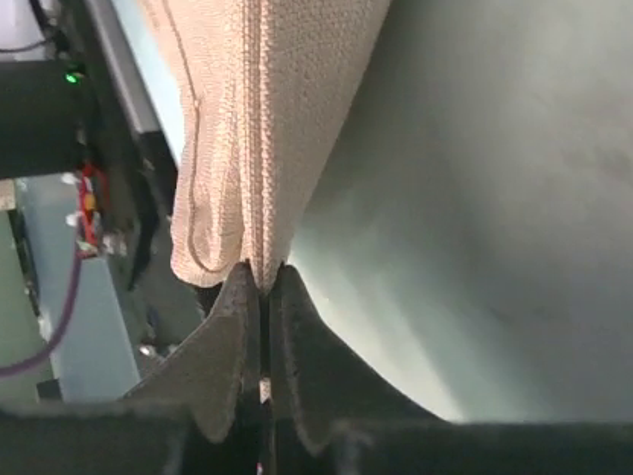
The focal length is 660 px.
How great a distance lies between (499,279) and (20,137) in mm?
273

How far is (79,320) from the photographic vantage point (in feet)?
1.716

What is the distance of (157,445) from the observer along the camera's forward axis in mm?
32

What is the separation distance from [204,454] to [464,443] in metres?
0.016

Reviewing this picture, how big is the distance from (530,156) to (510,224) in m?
0.013

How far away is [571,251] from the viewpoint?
0.105m

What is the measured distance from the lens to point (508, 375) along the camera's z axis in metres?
0.122

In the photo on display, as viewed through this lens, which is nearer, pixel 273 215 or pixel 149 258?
pixel 273 215

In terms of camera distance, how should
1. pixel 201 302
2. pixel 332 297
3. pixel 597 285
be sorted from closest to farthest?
pixel 597 285 < pixel 332 297 < pixel 201 302

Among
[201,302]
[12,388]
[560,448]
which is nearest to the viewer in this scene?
[560,448]

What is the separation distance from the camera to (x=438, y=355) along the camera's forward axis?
138mm

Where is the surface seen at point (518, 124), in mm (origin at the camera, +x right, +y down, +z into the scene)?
(33, -19, 109)

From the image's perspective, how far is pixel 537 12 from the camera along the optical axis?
10.2 cm

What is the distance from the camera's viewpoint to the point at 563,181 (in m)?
0.104

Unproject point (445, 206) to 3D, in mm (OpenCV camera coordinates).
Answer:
(25, -6, 128)

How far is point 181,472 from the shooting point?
0.107 feet

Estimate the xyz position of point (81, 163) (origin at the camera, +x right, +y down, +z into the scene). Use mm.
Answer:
(-126, -40, 342)

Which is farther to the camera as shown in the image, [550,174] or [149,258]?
[149,258]

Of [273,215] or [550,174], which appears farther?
[273,215]

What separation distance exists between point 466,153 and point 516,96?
0.60 inches

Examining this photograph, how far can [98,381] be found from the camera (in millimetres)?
483
